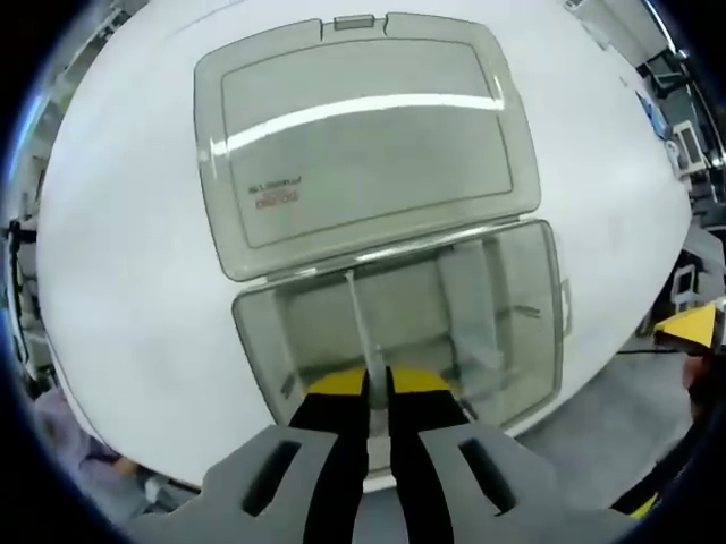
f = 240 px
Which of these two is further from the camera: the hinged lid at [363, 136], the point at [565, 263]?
The point at [565, 263]
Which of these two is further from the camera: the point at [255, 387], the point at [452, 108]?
The point at [255, 387]
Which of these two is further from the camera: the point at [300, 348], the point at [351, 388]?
The point at [300, 348]
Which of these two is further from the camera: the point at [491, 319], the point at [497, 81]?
The point at [491, 319]
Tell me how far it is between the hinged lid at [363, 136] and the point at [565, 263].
7.5 in
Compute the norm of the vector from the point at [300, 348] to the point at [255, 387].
1.9 in
